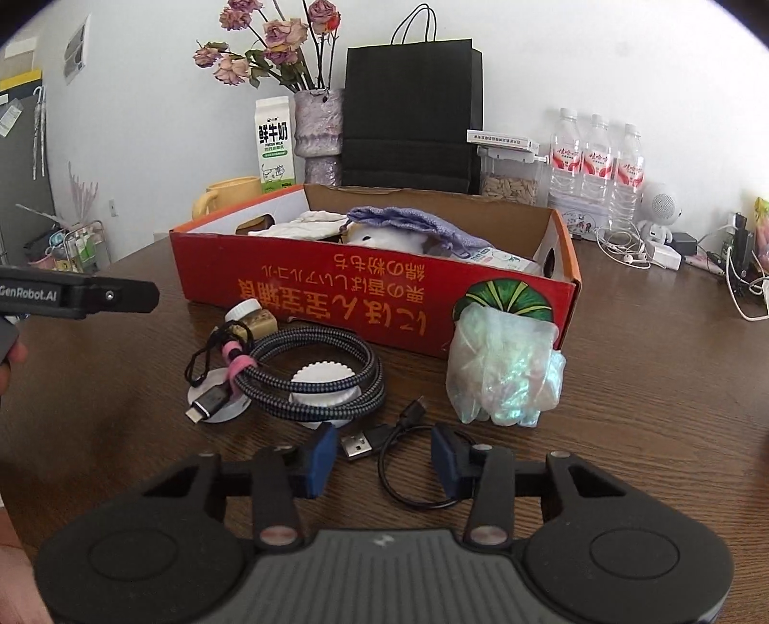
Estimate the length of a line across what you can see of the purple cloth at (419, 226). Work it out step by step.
True span ≈ 10.4 cm
Edge pixels: (359, 206), (483, 248)
Span in pixels = √((483 − 359)² + (248 − 206)²) = 131 px
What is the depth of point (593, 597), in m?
0.035
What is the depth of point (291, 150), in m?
0.617
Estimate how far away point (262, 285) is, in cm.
25.2
